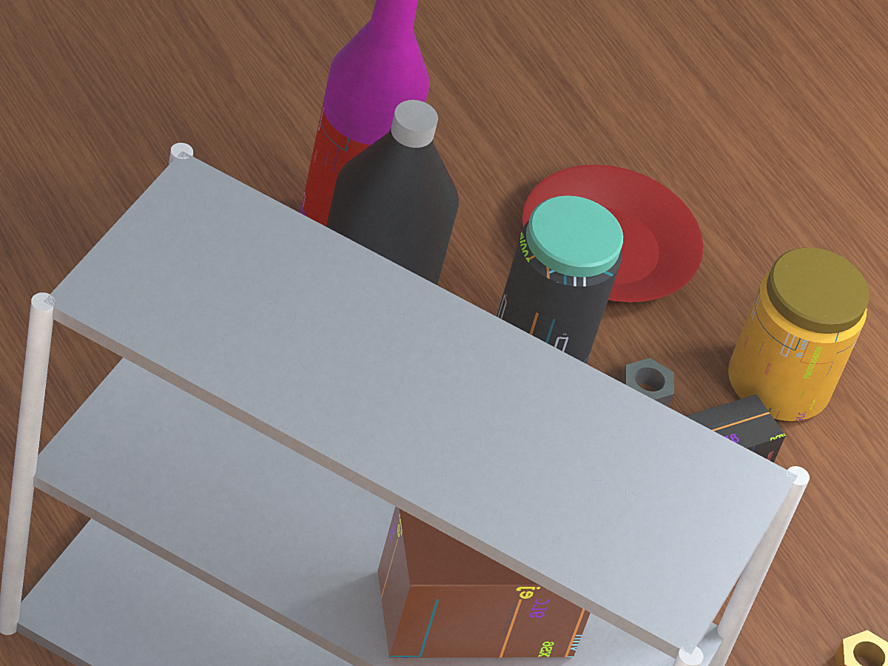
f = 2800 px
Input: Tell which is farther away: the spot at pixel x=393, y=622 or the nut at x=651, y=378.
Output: The nut at x=651, y=378.
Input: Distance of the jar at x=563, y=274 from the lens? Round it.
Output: Estimated at 208 centimeters.
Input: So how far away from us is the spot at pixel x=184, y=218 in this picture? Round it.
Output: Depth: 176 centimeters.
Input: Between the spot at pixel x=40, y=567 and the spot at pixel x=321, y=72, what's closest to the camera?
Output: The closer one is the spot at pixel x=40, y=567.
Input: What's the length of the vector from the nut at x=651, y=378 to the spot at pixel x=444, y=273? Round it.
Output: It comes to 19 centimeters.
